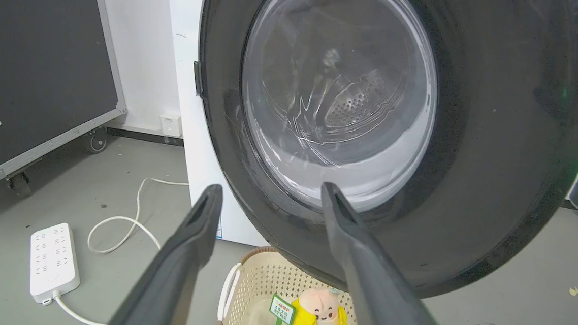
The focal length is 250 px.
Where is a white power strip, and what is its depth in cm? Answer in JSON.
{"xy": [53, 260], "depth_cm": 61.0}
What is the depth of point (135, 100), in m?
1.17
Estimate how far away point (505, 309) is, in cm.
61.1
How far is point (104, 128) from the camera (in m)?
1.15
